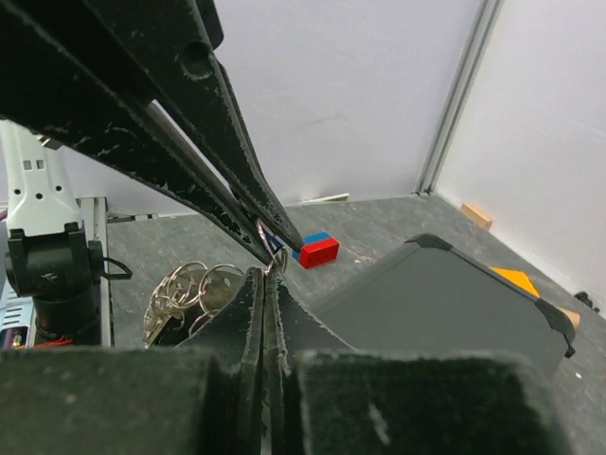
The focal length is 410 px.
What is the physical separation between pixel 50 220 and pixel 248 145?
338mm

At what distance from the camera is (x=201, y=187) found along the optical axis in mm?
116

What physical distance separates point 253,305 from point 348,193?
2.808 feet

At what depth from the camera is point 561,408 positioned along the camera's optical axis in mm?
502

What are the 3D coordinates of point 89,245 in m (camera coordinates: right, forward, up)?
(-0.220, 0.404, -0.018)

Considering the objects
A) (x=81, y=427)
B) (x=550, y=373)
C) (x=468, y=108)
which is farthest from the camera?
(x=468, y=108)

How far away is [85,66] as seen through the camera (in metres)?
0.081

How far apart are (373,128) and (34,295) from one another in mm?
699

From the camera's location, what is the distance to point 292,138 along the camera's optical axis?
81.2cm

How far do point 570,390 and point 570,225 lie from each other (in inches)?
12.34

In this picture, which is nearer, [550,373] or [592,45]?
[550,373]

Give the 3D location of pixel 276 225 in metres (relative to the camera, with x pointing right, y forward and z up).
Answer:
(-0.009, 0.136, 0.001)

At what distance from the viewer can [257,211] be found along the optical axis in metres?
0.130

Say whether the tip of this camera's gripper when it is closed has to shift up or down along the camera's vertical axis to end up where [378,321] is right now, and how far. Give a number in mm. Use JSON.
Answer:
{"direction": "down", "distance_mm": 77}

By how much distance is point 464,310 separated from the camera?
1.508 ft

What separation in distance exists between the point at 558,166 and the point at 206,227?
616 millimetres

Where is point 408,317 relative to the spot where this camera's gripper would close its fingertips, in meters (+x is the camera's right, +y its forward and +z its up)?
(0.122, 0.285, -0.076)

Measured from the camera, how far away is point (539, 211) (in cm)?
77.7

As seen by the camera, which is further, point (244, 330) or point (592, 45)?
point (592, 45)

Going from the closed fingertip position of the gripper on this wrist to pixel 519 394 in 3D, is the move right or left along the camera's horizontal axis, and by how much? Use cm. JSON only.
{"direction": "right", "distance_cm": 3.1}

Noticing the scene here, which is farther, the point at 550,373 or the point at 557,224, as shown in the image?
the point at 557,224

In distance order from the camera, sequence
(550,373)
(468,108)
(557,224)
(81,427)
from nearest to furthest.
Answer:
1. (81,427)
2. (550,373)
3. (557,224)
4. (468,108)

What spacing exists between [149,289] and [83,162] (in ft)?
0.924

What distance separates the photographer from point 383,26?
2.485 feet

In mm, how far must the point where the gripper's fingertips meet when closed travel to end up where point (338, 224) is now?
633

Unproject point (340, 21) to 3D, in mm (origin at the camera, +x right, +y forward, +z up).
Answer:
(64, 721, 360)

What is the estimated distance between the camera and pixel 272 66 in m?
0.717
